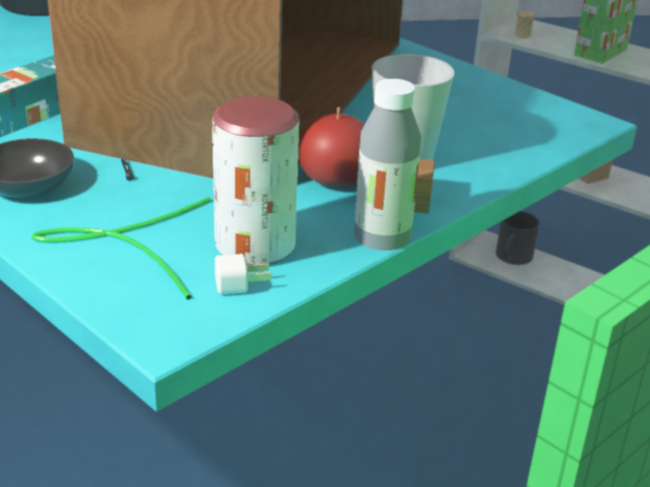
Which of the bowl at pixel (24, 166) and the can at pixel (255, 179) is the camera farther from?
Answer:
the bowl
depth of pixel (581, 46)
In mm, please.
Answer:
1875 millimetres
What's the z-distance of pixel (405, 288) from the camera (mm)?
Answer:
2147 millimetres
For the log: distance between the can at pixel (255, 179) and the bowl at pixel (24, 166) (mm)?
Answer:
275 millimetres
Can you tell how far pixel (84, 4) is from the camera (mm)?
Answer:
869 millimetres
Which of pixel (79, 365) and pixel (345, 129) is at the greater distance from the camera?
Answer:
pixel (79, 365)
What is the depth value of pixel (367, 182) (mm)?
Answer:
797 millimetres
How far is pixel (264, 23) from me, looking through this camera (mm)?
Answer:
819 millimetres
